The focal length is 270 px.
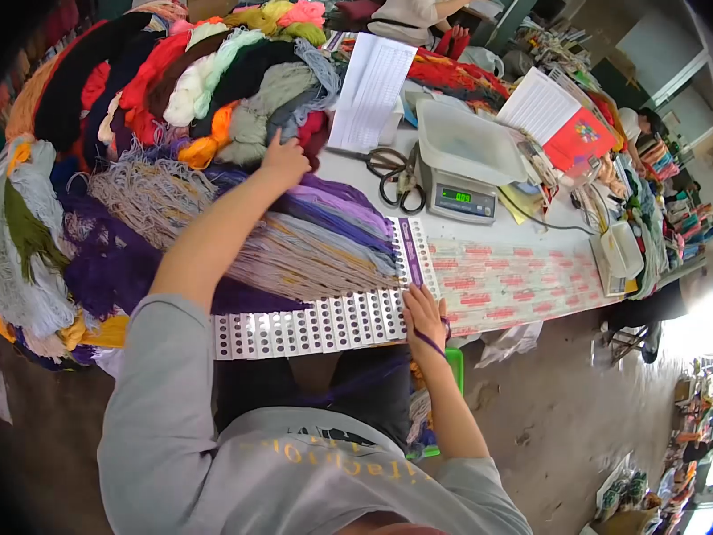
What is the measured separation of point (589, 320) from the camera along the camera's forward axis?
159.0cm

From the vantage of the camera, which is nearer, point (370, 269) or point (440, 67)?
point (370, 269)

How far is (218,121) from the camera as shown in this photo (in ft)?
1.316

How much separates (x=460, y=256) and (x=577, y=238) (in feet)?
1.954

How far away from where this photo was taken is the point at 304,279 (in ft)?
1.512

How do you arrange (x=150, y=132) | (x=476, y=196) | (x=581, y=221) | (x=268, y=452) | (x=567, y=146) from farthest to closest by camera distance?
(x=581, y=221), (x=567, y=146), (x=476, y=196), (x=150, y=132), (x=268, y=452)

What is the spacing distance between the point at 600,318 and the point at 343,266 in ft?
8.055

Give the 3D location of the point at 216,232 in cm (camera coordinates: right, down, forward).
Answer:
(-18.4, -4.7, 32.4)

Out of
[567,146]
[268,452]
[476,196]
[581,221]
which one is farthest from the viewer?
[581,221]

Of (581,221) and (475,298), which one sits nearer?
(475,298)

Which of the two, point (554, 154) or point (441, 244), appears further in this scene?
point (554, 154)

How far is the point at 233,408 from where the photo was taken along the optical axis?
469mm

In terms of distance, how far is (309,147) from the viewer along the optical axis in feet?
1.810

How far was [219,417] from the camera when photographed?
0.479 m

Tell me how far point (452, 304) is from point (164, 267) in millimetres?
507

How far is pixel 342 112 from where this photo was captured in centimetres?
53.6

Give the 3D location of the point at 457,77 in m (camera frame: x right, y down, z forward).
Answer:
(0.386, -0.764, 0.841)

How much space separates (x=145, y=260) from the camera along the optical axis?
352 mm

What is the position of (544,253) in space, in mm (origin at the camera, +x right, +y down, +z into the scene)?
(540, -47, 655)

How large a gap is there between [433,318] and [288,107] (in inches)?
19.09

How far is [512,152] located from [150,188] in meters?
0.827

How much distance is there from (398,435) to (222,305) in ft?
1.410

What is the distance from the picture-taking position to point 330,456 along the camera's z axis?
268 millimetres
